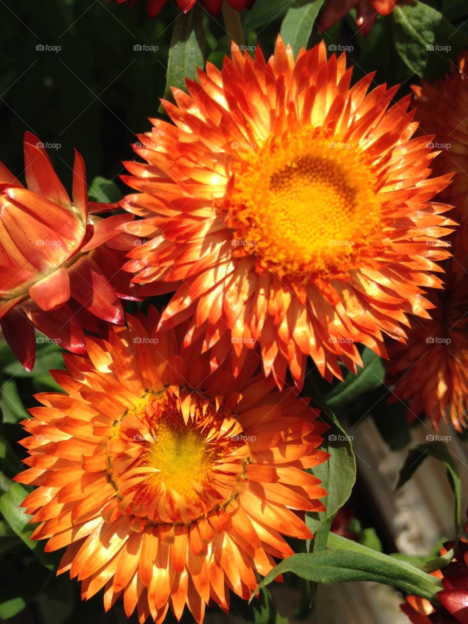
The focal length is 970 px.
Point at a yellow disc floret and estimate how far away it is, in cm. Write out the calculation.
Pixel: (302, 204)
Opposite edges: (229, 200), (380, 209)
Size in pixels = sqrt((380 - 229)**2 + (209 - 200)**2) = 151 px
Real size ~ 2.5 cm
Distance from the camera = focal length * real size / size in pixels = 970 * 2.5 / 151 = 16.1 cm
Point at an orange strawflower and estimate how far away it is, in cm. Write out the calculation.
Pixel: (287, 211)
Opposite edges: (207, 67), (359, 363)
Size in pixels = sqrt((359 - 207)**2 + (363 - 67)**2) = 333 px
Real size ~ 5.4 cm
Distance from the camera = focal length * real size / size in pixels = 970 * 5.4 / 333 = 15.7 cm
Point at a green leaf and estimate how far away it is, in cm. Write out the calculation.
Pixel: (356, 568)
Opposite edges: (282, 561), (438, 579)
Size in pixels = sqrt((438 - 282)**2 + (579 - 561)**2) = 157 px
Real size ~ 2.6 cm
Distance from the camera = focal length * real size / size in pixels = 970 * 2.6 / 157 = 16.1 cm
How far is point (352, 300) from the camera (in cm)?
16.0
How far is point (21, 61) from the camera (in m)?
0.20
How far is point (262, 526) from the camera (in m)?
0.17
